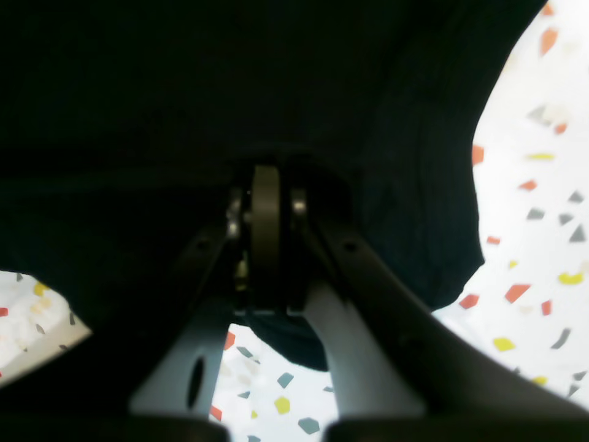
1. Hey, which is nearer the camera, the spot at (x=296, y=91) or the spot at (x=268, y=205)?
spot at (x=268, y=205)
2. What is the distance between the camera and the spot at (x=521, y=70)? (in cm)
15.7
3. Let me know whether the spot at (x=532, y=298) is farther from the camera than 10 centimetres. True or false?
true
